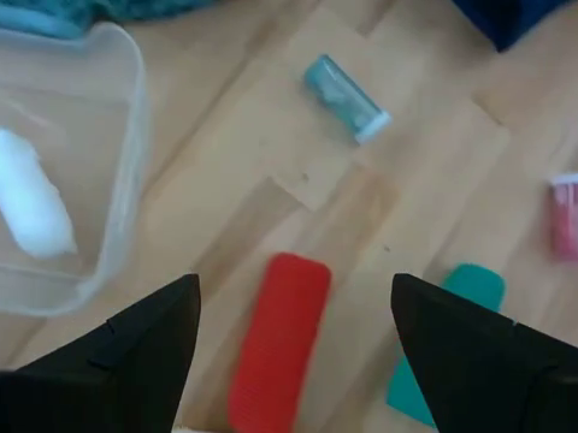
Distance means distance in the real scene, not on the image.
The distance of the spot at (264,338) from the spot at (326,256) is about 7.1 cm.
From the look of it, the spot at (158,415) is 7.5 cm from the camera.
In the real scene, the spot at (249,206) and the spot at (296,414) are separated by 13.3 cm, point to point.
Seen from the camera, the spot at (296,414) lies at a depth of 24.0 cm.
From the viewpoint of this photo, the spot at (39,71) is 24.5 cm away.
